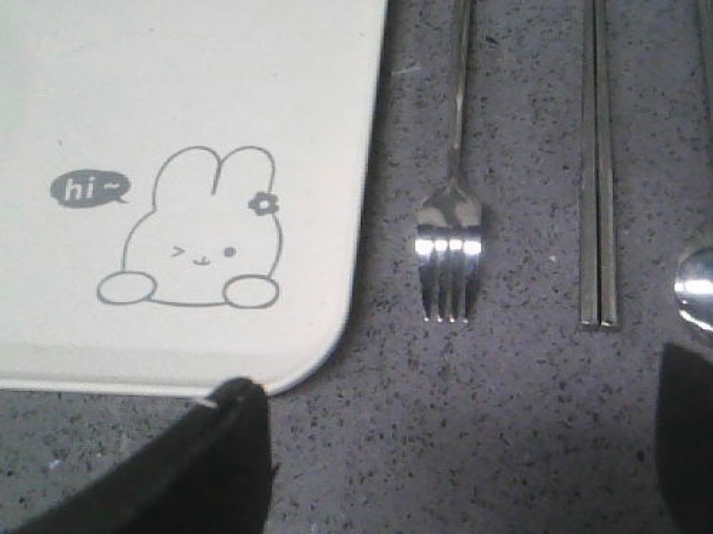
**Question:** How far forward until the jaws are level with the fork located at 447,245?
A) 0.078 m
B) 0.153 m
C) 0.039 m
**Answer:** B

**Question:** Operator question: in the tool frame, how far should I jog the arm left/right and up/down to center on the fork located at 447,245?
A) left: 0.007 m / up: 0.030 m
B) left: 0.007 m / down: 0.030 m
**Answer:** B

